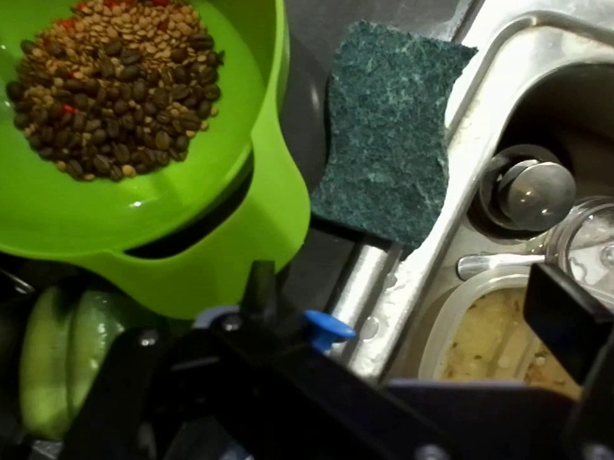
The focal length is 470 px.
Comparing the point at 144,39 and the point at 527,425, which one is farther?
the point at 144,39

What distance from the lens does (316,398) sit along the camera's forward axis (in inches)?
3.27

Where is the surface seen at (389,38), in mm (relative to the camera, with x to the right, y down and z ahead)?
(43, -100, 244)

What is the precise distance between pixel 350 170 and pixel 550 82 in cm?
12.8

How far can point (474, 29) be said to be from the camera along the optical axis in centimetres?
25.4

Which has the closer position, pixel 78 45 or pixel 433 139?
pixel 433 139

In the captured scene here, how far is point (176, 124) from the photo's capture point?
26.2 centimetres

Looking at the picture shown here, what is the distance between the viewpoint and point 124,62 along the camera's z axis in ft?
0.857

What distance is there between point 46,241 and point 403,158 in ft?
0.563

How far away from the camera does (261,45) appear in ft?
0.771

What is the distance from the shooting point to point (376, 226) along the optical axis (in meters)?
0.244

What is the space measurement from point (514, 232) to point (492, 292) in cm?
5.2

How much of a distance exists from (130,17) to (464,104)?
19.2cm

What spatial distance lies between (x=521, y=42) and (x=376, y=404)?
243mm

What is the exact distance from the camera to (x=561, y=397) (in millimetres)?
94

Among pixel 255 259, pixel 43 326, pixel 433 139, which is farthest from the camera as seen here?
pixel 433 139

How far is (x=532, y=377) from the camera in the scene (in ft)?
1.194

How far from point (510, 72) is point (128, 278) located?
0.726ft

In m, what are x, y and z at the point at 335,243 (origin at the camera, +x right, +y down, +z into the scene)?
(0.016, 0.008, 0.267)

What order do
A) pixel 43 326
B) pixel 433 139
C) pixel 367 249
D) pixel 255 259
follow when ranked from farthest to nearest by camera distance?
1. pixel 367 249
2. pixel 433 139
3. pixel 43 326
4. pixel 255 259

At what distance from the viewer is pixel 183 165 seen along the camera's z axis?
0.864ft

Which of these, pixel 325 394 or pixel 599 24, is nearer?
pixel 325 394

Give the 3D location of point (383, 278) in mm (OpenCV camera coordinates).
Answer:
(43, 27, 261)
